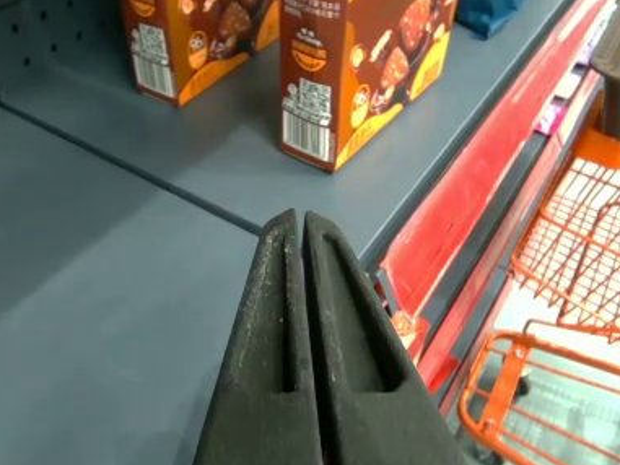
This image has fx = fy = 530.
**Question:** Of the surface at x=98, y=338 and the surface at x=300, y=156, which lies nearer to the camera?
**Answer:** the surface at x=98, y=338

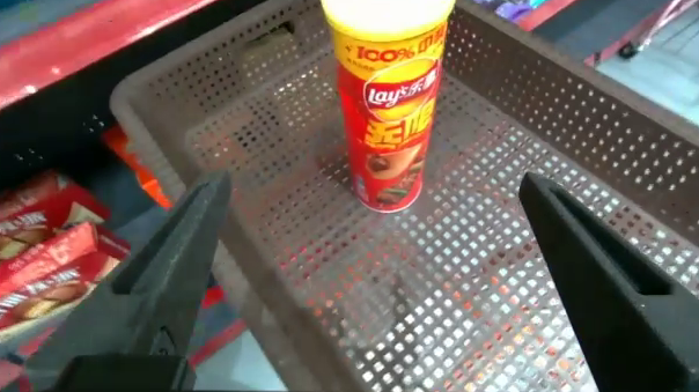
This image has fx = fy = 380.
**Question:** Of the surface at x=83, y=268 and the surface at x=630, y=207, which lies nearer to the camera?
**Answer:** the surface at x=630, y=207

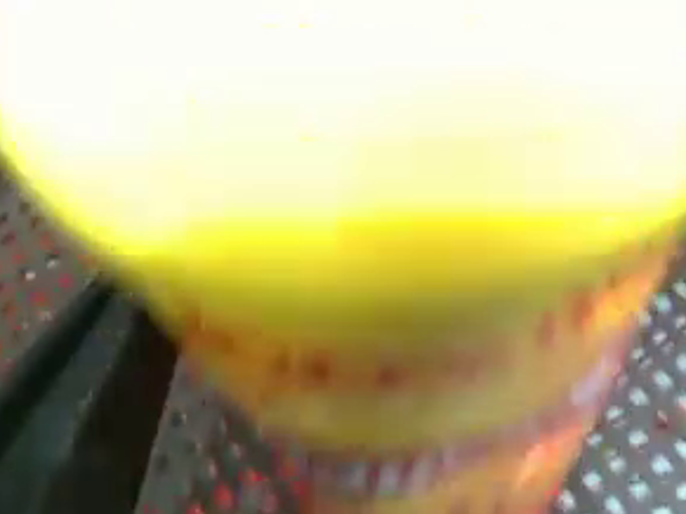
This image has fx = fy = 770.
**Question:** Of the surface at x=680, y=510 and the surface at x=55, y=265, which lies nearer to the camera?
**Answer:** the surface at x=680, y=510

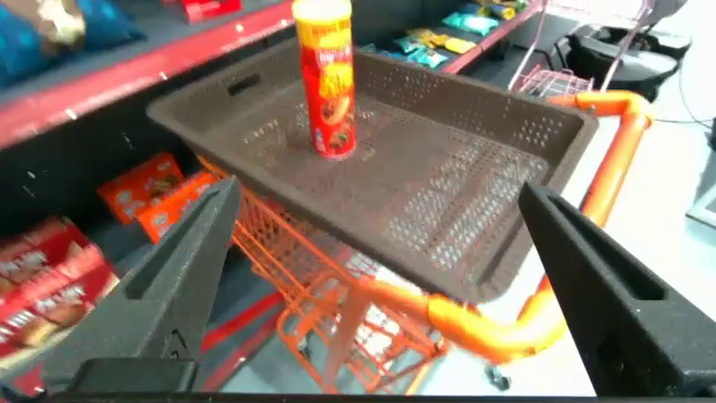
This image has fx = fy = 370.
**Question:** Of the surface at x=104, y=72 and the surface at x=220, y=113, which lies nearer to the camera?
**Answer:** the surface at x=104, y=72

